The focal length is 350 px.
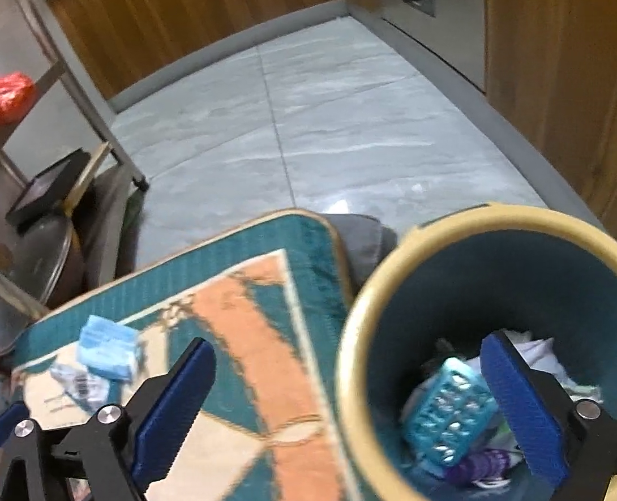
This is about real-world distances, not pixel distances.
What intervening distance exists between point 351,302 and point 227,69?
50.85 inches

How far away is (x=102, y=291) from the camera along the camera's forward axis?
0.39 meters

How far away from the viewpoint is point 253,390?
26.5cm

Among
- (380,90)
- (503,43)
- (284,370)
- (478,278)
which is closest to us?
(284,370)

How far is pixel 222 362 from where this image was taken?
11.33 inches

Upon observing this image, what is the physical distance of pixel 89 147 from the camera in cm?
119.8

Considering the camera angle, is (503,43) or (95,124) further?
(95,124)

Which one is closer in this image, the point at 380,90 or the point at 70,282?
the point at 70,282

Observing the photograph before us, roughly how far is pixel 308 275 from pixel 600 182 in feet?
1.35

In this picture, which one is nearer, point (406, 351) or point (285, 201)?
point (406, 351)

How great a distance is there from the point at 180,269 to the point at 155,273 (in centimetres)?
3.9

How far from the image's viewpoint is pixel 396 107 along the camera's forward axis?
2.632 feet

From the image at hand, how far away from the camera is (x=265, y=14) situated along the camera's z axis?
49.70 inches

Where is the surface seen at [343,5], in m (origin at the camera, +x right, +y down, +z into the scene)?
(0.123, -1.096, 1.283)

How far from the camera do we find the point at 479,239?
0.26 m

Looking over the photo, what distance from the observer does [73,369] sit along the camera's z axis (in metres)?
0.28

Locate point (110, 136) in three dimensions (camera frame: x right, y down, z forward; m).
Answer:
(-0.529, -0.291, 0.779)

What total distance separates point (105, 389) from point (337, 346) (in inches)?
9.31

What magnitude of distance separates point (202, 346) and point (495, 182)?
0.64 metres

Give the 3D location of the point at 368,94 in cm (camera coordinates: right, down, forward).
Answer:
(15.4, -42.2, 86.9)

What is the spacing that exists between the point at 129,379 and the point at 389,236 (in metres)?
0.34

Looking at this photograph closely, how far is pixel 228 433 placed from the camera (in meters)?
0.25

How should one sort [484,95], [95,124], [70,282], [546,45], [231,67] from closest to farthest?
[546,45]
[70,282]
[484,95]
[95,124]
[231,67]
